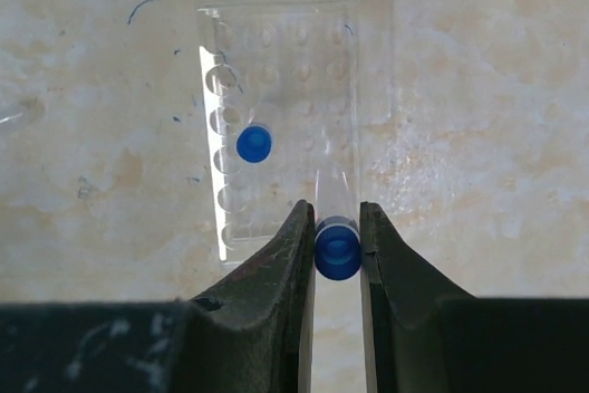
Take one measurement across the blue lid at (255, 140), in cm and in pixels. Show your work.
Physical size ≈ 1.4 cm
Opposite edges: (246, 159), (263, 126)
Size in pixels = √((263 - 246)² + (159 - 126)²) = 37 px
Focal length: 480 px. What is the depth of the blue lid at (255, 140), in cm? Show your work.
Distance = focal length · physical size / size in pixels = 480 · 1.4 / 37 = 18.2 cm
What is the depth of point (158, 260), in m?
0.269
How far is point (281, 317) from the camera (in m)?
0.062
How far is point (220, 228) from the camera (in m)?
0.270
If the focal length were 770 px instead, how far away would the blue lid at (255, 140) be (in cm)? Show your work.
Distance = focal length · physical size / size in pixels = 770 · 1.4 / 37 = 29.1 cm
